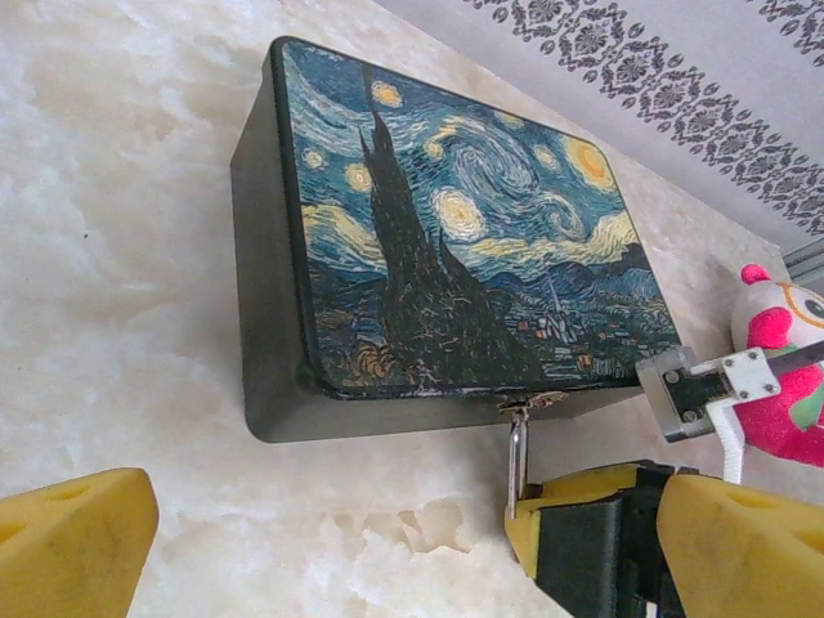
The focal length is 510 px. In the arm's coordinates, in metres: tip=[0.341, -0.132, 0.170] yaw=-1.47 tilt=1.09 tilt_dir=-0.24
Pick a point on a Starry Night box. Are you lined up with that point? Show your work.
Starry Night box: pixel (442, 260)
Where the gripper would land if lowered vertically: (203, 557)
Offset right in the image ≈ 0.060 m
Offset up in the image ≈ 0.119 m
Image right, in the arm's axes = (cos(yaw), sin(yaw)) = (cos(-1.47), sin(-1.47)) = (0.101, -0.995)
Image up, in the arm's axes = (-sin(yaw), cos(yaw)) = (0.995, 0.101)
Move = offset right · image right + offset up · image up = 0.060 · (0.101, -0.995) + 0.119 · (0.995, 0.101) = (0.124, -0.048) m
New position = tip + move = (0.341, -0.132) + (0.124, -0.048) = (0.465, -0.180) m
Distance to move = √(0.124² + (-0.048)²) = 0.133 m
Lined up (within 0.02 m)? 0.133 ≥ 0.02, so no
